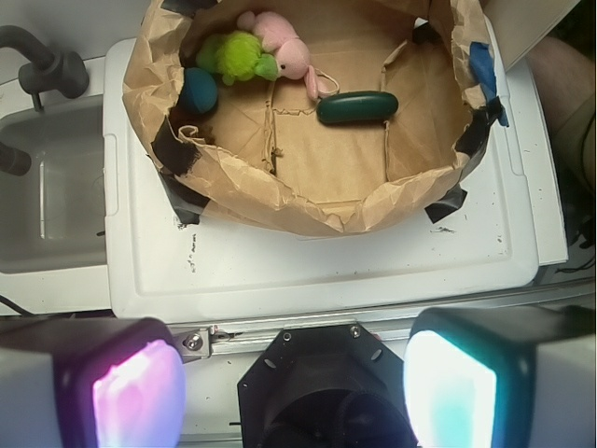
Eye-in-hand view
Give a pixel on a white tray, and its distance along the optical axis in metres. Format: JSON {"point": [326, 272], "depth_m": 0.276}
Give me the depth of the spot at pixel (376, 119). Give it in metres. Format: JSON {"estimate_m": 0.272}
